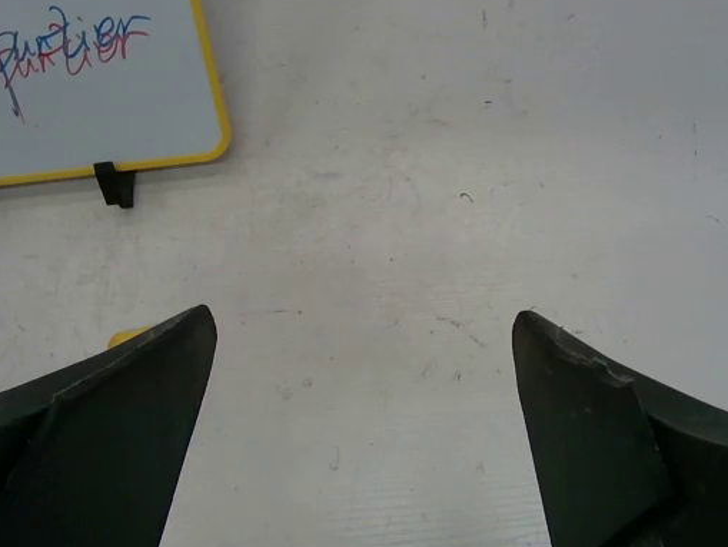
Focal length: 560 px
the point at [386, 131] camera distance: 409 mm
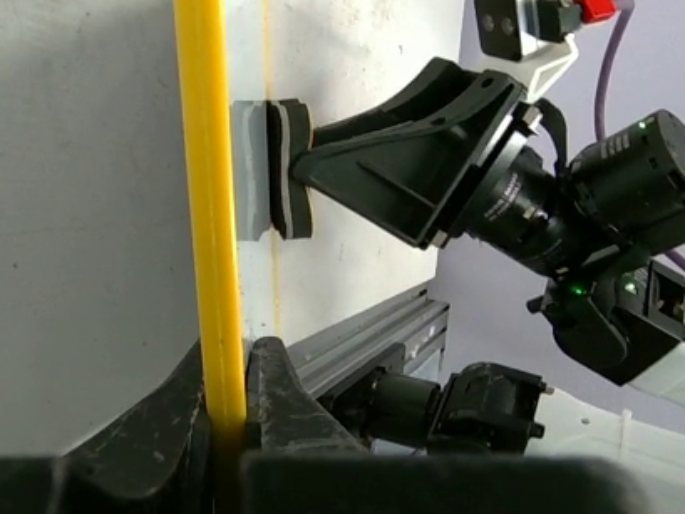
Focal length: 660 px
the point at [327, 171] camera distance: 344 mm
